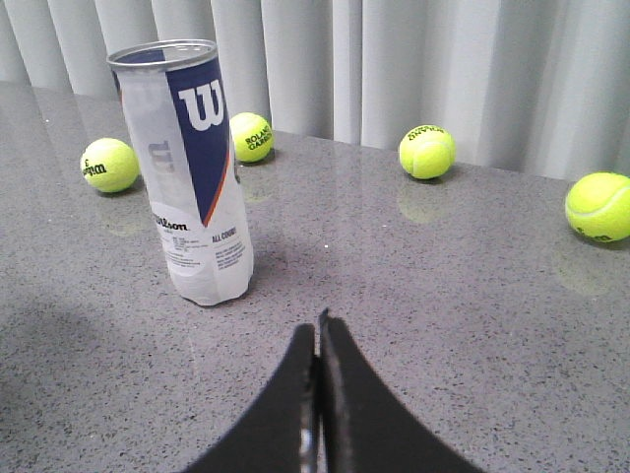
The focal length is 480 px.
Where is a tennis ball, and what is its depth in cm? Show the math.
Position in the image: (598, 199)
Edges: (597, 172), (597, 240)
Size in pixels = 240 - 172 = 68 px
True size ≈ 6.6 cm
Depth = focal length · true size / size in pixels = 480 · 6.6 / 68 = 46.6 cm
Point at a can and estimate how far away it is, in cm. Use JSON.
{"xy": [169, 84], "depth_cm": 30.9}
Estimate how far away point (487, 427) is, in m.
0.315
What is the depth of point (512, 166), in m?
0.666
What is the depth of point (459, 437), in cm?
31.0
